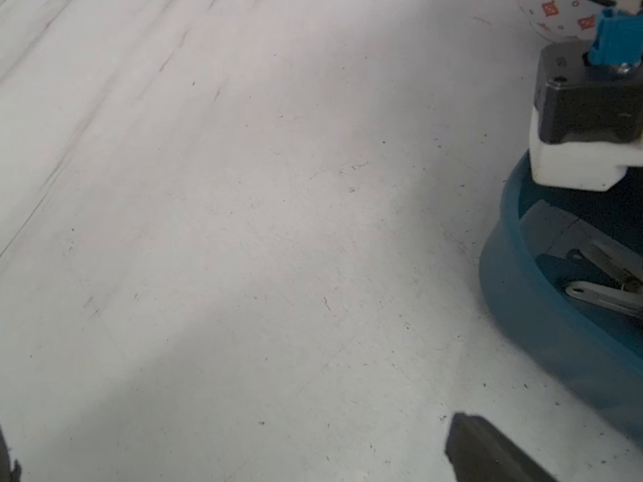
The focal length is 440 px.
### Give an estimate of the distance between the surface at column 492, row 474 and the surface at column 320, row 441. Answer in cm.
Roughly 14.2 cm

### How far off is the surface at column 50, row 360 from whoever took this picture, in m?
Roughly 0.215 m

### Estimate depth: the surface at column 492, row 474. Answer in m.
Roughly 0.094 m

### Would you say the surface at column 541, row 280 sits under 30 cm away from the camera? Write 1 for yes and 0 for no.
1

